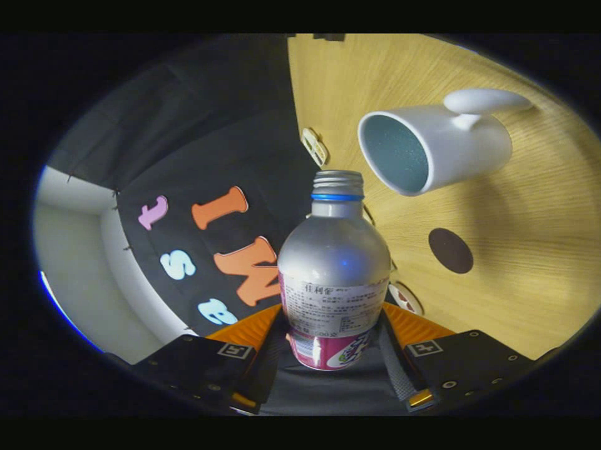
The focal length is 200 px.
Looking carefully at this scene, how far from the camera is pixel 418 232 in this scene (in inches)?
13.76

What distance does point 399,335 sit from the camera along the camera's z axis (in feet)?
0.27

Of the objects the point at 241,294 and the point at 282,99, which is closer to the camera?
the point at 282,99

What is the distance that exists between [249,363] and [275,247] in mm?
822

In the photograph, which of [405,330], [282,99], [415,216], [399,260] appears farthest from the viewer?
[282,99]

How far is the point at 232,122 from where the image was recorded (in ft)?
2.49

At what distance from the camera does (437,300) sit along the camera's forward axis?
0.38 meters

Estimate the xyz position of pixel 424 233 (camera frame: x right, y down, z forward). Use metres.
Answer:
(0.229, 0.016, 0.331)

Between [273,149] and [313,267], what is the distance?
2.668 feet

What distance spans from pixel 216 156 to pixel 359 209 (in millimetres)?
868

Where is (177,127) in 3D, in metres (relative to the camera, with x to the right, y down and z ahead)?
(-0.543, -0.483, 0.664)

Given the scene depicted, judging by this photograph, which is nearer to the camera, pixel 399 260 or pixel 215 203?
pixel 399 260

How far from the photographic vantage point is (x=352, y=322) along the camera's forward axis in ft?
0.32

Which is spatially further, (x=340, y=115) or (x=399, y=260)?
(x=399, y=260)

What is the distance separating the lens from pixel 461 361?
0.141 feet

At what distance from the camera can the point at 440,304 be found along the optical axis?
1.233 ft

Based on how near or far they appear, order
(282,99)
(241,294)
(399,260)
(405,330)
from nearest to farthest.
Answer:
(405,330) < (399,260) < (282,99) < (241,294)

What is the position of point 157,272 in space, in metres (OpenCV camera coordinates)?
(-0.830, 0.291, 0.934)

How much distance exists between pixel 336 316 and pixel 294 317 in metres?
0.03

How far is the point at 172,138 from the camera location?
706 millimetres

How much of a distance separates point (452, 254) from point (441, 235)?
0.141 ft

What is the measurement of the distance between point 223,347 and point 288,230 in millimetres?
796

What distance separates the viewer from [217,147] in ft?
2.58
